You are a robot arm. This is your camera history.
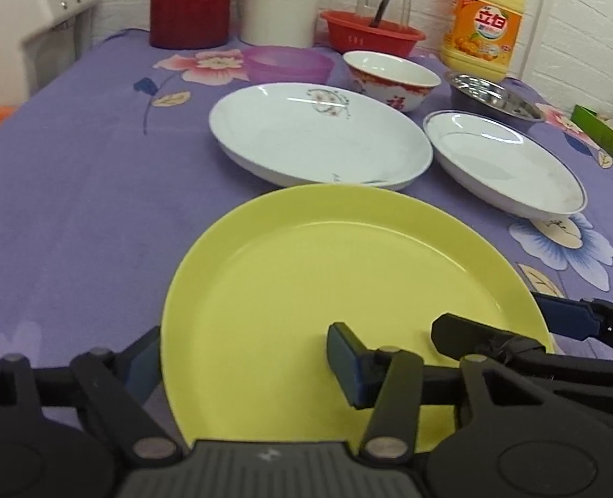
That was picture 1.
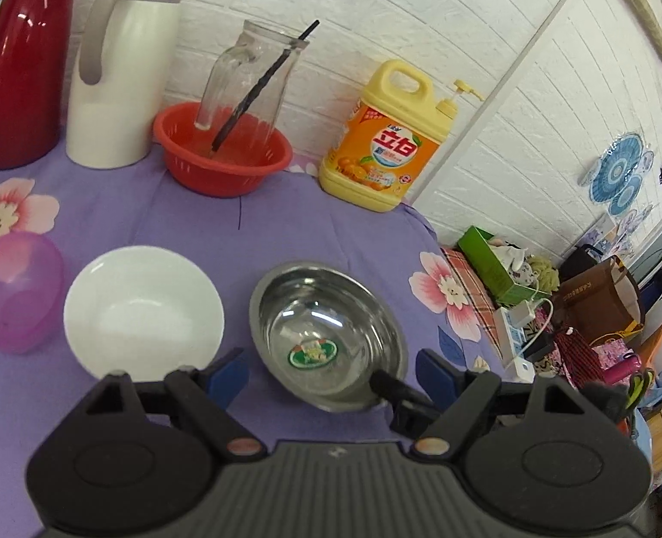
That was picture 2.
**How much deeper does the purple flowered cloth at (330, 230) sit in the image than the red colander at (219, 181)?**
around 3.5 inches

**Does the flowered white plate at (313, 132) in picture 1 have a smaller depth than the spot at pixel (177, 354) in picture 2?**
no

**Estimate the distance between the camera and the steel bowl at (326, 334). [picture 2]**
around 11.4 inches

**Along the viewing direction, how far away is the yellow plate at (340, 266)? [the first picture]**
around 7.7 inches

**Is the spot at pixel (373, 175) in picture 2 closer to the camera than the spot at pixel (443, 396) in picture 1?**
no

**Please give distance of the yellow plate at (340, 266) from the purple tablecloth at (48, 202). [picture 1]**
around 7.9 inches

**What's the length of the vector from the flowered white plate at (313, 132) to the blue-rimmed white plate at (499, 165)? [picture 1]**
around 7.7 inches

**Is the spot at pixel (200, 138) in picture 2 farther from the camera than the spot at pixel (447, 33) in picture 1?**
no

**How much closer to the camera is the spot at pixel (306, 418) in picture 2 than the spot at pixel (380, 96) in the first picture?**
5.9 inches

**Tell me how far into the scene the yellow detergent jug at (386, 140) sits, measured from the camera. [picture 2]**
around 17.0 inches

